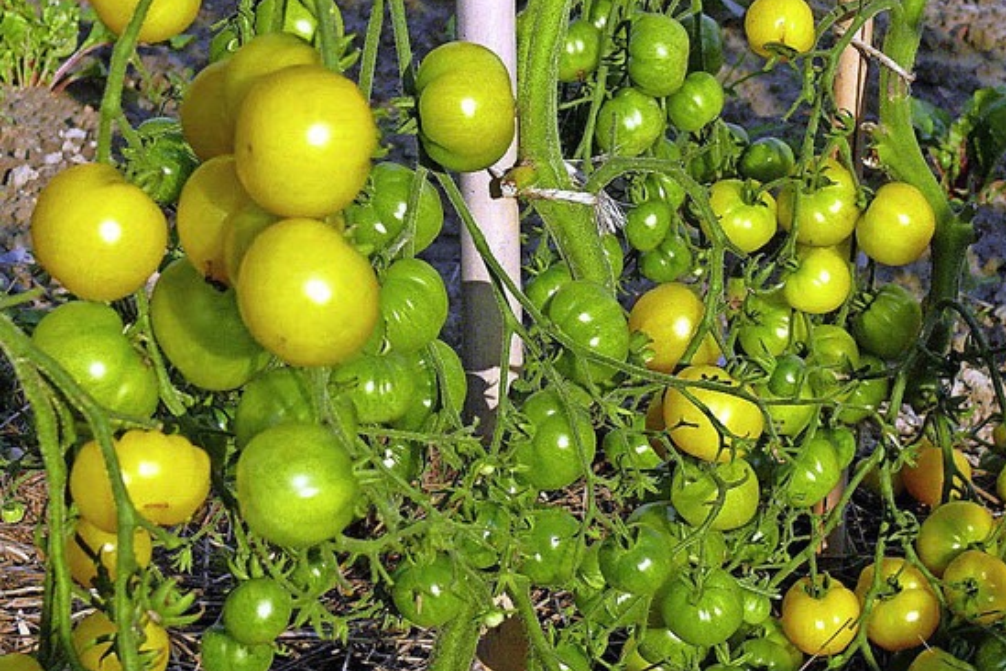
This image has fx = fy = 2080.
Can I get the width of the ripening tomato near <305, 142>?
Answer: about 47 mm
